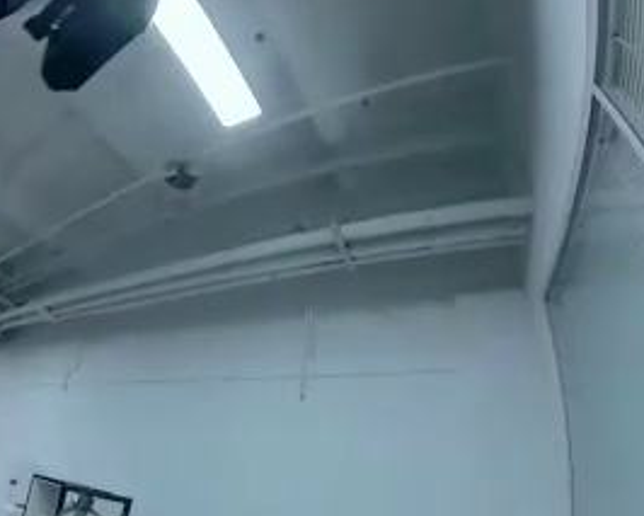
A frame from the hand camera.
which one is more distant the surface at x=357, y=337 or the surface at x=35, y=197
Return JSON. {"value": "surface at x=35, y=197"}
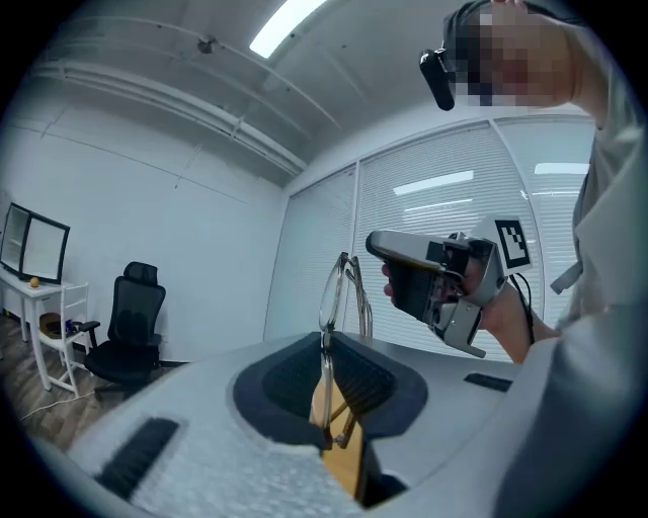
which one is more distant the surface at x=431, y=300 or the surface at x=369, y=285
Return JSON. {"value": "surface at x=369, y=285"}
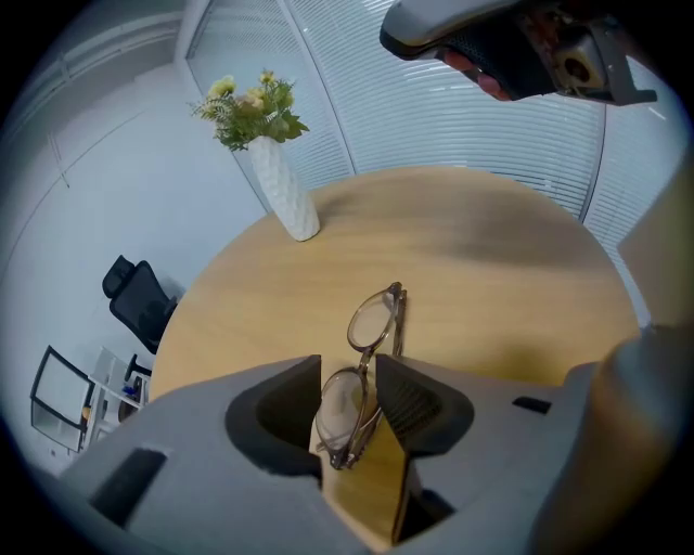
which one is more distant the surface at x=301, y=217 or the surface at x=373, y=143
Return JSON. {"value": "surface at x=373, y=143"}
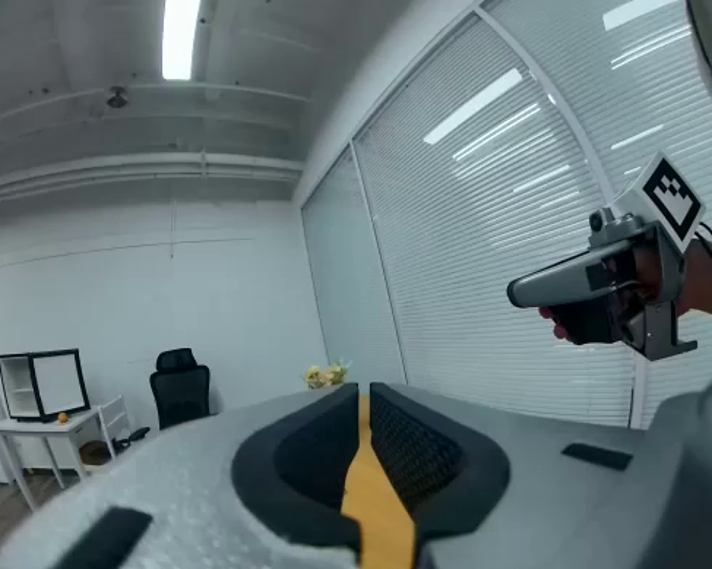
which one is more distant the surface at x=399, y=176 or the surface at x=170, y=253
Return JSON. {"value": "surface at x=170, y=253"}
